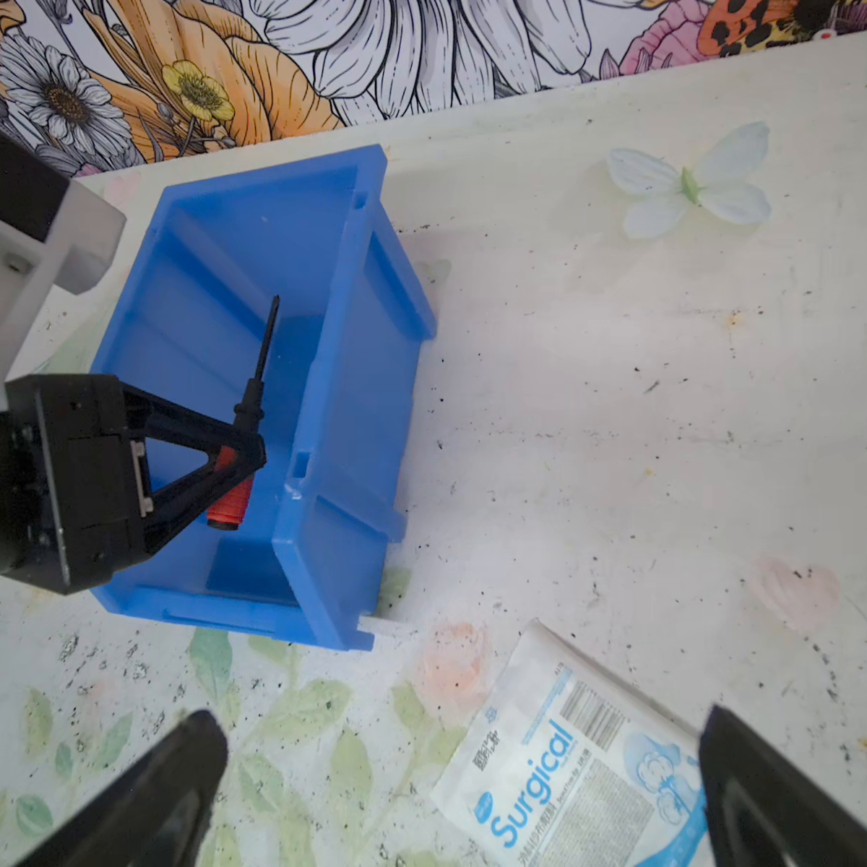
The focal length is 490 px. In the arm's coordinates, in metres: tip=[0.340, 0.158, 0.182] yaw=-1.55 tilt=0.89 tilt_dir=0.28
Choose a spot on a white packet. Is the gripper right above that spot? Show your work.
White packet: at (559, 773)
Where the gripper would land: (553, 690)
Gap right in the picture ≈ -0.001 m
Gap up in the picture ≈ -0.034 m
Picture right, in the arm's axes = (cos(yaw), sin(yaw)) = (cos(-1.55), sin(-1.55)) = (0.021, -1.000)
Picture up, in the arm's axes = (-sin(yaw), cos(yaw)) = (1.000, 0.021)
Move = gap right × picture right + gap up × picture up = -0.001 × (0.021, -1.000) + (-0.034) × (1.000, 0.021) = (-0.034, 0.000) m
Target = tip + move = (0.340, 0.158) + (-0.034, 0.000) = (0.306, 0.158) m
Length of the move = √((-0.034)² + 0.000²) = 0.034 m
Lined up (within 0.02 m)? 0.034 ≥ 0.02, so no
